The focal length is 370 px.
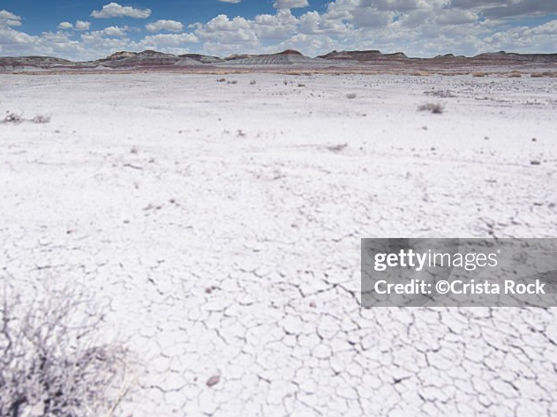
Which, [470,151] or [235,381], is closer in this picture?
[235,381]

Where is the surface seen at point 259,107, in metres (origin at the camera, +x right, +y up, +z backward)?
(-0.88, 4.82, -17.22)

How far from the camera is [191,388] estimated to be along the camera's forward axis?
2843 mm

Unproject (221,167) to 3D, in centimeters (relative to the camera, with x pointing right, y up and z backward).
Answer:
(-117, 85, -749)

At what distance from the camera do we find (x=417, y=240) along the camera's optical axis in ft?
15.4

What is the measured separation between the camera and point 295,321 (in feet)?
11.3

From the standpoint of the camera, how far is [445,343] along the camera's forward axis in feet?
10.6

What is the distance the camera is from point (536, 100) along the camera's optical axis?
18.2 meters

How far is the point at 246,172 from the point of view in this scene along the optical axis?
284 inches

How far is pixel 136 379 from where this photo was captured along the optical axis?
9.45 feet

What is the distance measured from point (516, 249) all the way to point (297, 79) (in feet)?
127

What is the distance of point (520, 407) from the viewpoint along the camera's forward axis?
2705mm

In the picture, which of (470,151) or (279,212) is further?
(470,151)

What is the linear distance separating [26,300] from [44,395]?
1.45m

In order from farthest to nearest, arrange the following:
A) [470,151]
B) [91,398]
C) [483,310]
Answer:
1. [470,151]
2. [483,310]
3. [91,398]

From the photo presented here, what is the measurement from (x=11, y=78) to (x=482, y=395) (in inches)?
2658

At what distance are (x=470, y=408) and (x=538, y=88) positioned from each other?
29454 mm

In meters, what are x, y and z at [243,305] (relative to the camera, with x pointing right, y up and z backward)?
(-0.34, -0.90, -3.64)

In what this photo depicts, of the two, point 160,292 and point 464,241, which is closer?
point 160,292

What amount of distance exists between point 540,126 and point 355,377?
39.9 ft

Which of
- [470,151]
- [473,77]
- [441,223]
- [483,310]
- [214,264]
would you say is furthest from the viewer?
[473,77]

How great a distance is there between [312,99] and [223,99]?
16.9 feet

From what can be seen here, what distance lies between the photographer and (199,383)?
288 cm
